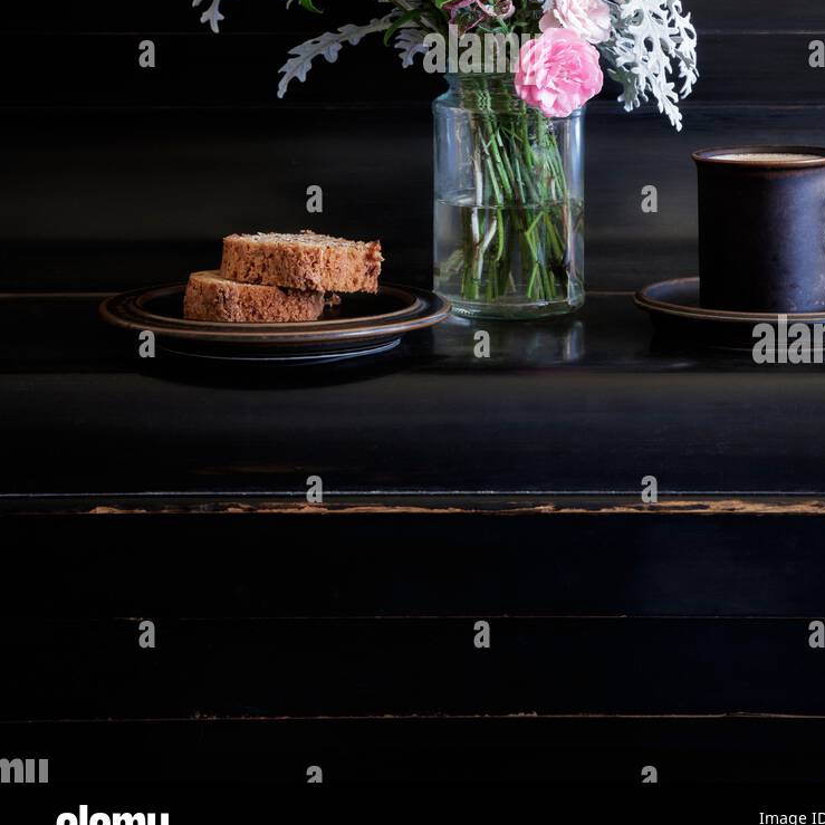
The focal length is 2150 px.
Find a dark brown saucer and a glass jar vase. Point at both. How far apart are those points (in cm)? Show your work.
Dark brown saucer: pixel (279, 338), depth ≈ 108.1 cm
Glass jar vase: pixel (505, 203), depth ≈ 118.5 cm
Offset in the image plane ≈ 13.0 cm
Depth offset = 118.5 - 108.1 = 10.4 cm
Total distance = √(offset in the image plane² + depth offset²) = √(13.0² + 10.4²) = 16.6 cm
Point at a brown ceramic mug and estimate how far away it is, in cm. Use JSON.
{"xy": [773, 227], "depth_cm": 113.3}
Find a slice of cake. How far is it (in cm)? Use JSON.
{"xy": [301, 261], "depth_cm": 112.7}
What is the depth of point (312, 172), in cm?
137.0
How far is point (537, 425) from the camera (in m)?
1.055
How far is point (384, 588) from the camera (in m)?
1.026
